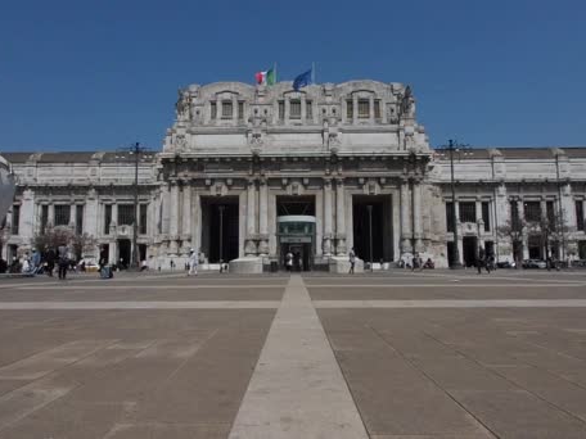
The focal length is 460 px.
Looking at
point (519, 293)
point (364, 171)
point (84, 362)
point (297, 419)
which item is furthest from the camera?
point (364, 171)

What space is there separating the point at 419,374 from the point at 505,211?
69.7m

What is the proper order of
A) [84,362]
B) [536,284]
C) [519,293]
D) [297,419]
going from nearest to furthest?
1. [297,419]
2. [84,362]
3. [519,293]
4. [536,284]

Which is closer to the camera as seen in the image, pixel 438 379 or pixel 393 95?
pixel 438 379

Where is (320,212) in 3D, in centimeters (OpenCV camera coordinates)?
(333, -86, 5548)

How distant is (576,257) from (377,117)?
3568cm

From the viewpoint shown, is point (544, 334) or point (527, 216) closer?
point (544, 334)

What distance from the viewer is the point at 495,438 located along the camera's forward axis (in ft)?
8.47

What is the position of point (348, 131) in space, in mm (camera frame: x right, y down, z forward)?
(6894, -10848, 56765)

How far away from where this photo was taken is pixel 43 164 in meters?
71.2

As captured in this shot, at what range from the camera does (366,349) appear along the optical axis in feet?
17.4

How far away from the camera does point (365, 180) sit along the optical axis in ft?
183

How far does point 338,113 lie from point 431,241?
20.1 metres

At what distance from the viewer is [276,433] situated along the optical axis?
2.70 m

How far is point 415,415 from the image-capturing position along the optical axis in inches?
118

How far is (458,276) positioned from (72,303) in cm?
2222

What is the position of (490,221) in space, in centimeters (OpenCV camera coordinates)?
(2918, 27, 6783)

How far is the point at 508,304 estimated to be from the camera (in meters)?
10.2

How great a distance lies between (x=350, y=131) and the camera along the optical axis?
186 ft

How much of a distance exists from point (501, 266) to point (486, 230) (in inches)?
300

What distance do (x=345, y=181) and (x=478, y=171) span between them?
25043mm

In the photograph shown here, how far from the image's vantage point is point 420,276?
2909 cm

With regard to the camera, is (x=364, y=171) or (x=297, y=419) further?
(x=364, y=171)
